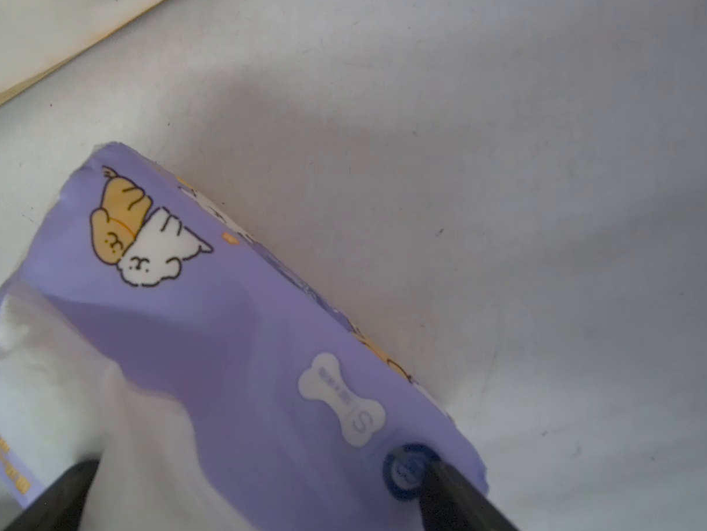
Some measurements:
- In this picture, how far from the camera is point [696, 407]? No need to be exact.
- 153 millimeters
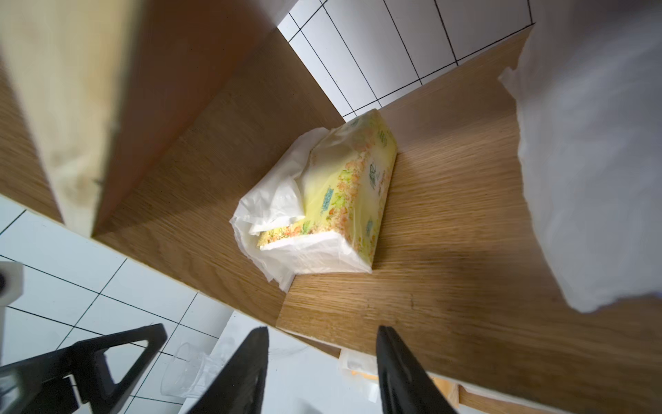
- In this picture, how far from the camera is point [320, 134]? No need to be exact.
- 221 millimeters
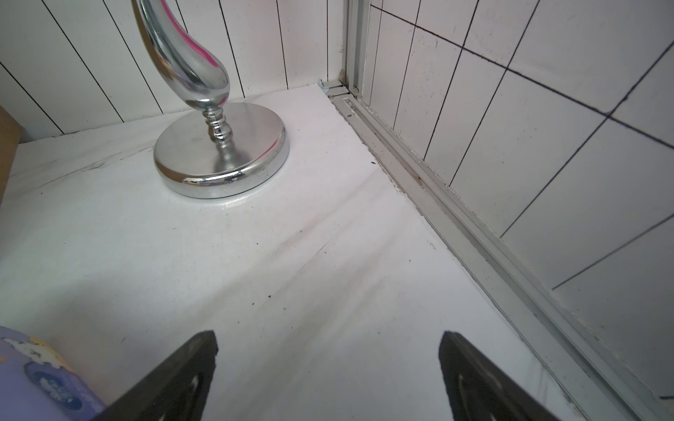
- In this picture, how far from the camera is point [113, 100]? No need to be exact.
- 338 millimeters
